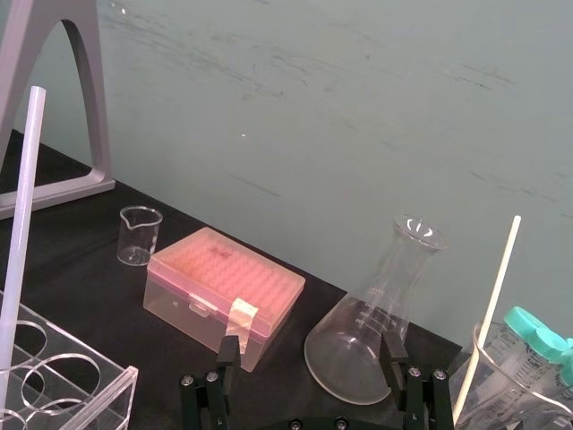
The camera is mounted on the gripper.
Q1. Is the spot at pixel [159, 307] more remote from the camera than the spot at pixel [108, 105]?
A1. No.

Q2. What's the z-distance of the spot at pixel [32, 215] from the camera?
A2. 15 inches.

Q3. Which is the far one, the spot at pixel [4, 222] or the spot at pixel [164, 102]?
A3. The spot at pixel [164, 102].

